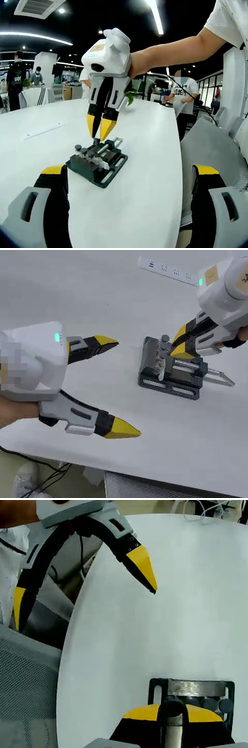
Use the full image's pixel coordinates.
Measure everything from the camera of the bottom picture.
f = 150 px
viewer distance to the dark stopper near (171,707) (centimeters): 10.6
viewer distance to the vise near (194,688) (centimeters): 16.9
viewer distance to point (149,507) (centimeters): 175.9
viewer distance to point (65,606) (centimeters): 42.6
viewer distance to point (226,709) (centimeters): 12.9
viewer distance to point (181,590) (centimeters): 27.8
d(the vise near (194,688), the dark stopper near (171,707)) (centimeters): 8.3
